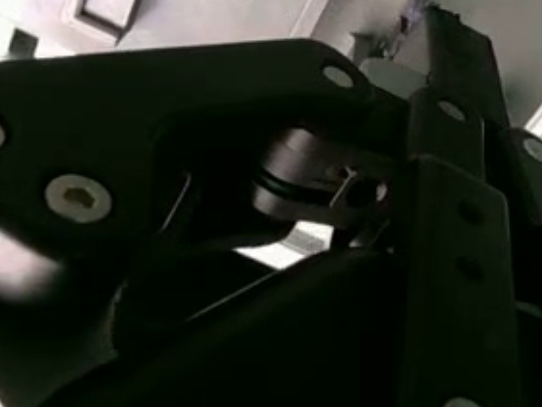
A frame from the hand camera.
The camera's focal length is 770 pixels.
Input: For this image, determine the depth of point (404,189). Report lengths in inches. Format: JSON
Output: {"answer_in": 3.9}
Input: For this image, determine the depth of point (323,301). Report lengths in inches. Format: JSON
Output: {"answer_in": 3.3}
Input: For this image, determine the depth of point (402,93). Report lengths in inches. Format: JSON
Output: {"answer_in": 5.2}
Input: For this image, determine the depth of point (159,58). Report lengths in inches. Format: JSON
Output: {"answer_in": 4.1}
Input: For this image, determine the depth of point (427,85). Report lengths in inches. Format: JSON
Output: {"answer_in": 5.2}
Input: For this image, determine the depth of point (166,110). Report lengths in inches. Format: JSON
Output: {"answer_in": 3.7}
